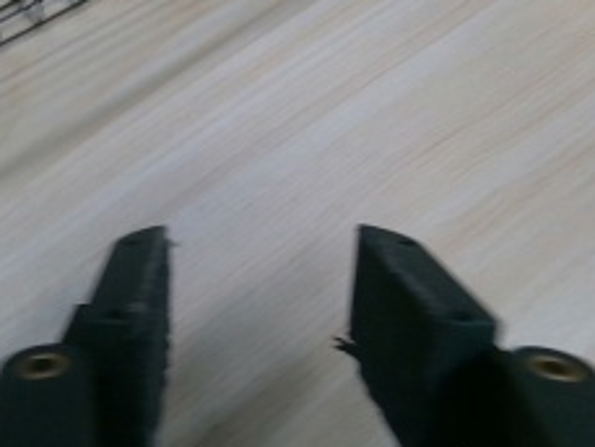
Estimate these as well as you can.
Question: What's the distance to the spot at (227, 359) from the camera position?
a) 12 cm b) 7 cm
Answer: a

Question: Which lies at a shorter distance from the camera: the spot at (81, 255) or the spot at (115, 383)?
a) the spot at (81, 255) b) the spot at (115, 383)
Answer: b

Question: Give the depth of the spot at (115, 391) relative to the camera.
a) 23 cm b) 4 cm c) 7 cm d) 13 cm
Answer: c

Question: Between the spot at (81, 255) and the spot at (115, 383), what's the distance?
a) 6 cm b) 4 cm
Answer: a

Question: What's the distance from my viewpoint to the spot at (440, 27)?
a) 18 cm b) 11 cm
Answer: a

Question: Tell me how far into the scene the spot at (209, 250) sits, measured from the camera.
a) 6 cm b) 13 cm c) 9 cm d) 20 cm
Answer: b

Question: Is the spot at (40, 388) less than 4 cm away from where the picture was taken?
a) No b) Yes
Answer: a

